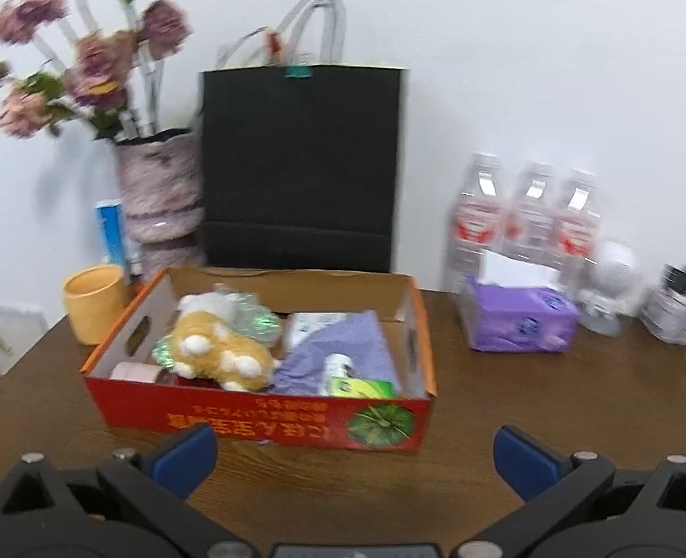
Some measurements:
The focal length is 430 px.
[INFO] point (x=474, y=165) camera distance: 54.9 centimeters.
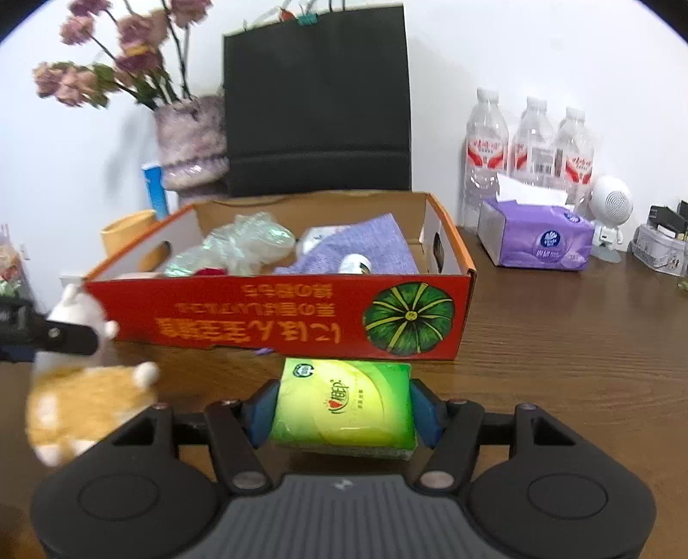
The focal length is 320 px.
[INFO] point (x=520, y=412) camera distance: 8.1 centimeters.
